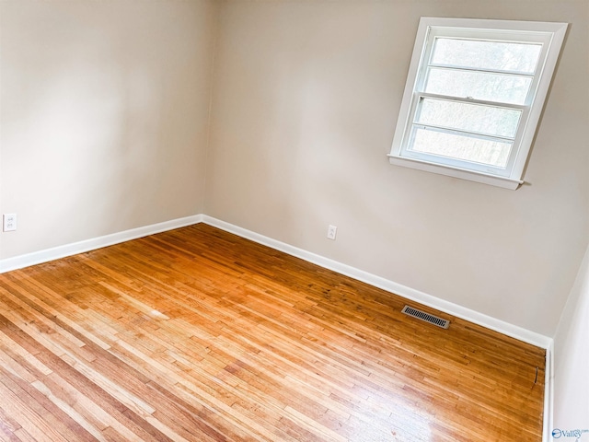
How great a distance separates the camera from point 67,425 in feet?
5.28

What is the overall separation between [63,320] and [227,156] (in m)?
2.11

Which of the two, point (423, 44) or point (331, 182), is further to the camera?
point (331, 182)

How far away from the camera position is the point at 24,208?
2.72 m

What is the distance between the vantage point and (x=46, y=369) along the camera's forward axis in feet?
6.16

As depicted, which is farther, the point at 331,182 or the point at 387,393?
the point at 331,182

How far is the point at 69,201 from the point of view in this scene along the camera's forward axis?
2.98 m

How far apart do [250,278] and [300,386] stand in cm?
120

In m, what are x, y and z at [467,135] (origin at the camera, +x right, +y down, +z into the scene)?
(1.20, -0.59, 2.83)

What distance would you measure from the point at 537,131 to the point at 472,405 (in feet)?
5.53

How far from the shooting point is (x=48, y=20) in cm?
249

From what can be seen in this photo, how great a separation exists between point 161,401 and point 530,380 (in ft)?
6.63

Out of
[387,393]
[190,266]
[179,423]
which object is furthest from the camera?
[190,266]

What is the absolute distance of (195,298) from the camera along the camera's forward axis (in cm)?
271

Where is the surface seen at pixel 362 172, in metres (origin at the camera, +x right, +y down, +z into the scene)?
(0.53, -0.38, 3.21)

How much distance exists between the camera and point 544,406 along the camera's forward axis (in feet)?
7.00

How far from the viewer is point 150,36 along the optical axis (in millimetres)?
3139

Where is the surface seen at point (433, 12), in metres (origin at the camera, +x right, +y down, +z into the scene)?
(0.93, -1.40, 2.75)

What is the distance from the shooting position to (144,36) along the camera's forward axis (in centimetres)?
309

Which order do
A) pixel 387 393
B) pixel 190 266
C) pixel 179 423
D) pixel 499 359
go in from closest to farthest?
pixel 179 423, pixel 387 393, pixel 499 359, pixel 190 266

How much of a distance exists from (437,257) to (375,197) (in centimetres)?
64

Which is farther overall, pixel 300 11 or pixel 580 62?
pixel 300 11

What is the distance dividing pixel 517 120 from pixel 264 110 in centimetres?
198
